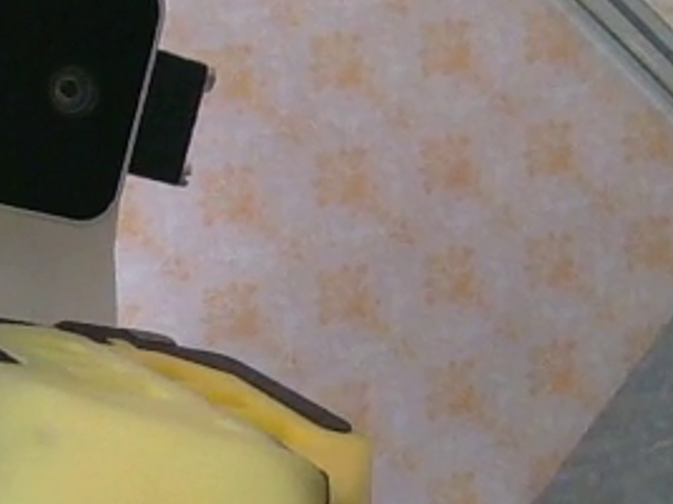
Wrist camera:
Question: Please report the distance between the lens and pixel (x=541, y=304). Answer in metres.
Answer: roughly 0.860 m

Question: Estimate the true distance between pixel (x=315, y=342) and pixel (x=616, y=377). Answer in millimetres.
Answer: roughly 276 mm

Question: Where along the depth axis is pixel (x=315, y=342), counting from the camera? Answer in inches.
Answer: roughly 31.5 in

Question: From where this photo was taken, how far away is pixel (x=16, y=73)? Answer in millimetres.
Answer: roughly 151 mm

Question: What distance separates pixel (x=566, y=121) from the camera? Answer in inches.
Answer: roughly 34.5 in

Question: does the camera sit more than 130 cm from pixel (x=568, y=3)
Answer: nope

